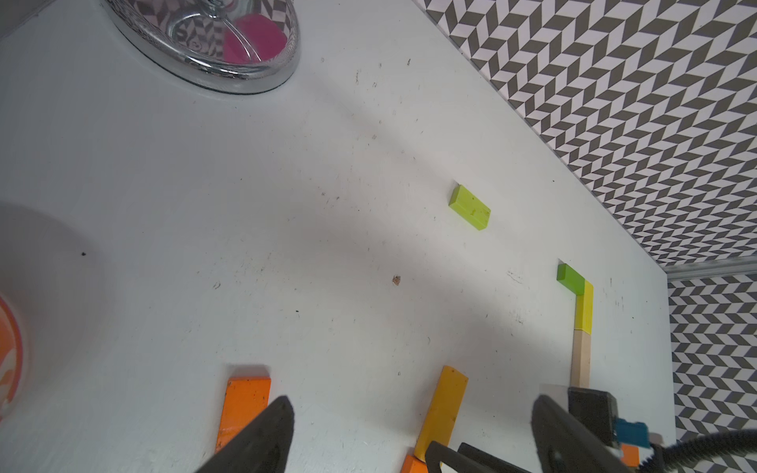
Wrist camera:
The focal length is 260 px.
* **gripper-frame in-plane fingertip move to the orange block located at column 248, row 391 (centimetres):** 11.5 left; 9.4 down
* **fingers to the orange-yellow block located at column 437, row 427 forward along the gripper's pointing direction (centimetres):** 10.8
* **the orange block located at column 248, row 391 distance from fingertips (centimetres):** 16.6
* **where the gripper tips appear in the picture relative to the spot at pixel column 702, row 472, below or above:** above
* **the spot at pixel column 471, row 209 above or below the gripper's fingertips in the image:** above
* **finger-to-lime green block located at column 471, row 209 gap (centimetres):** 30.5
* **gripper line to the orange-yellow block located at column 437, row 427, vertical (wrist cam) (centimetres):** 19.3 down
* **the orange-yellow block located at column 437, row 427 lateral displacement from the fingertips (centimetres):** 4.0 right
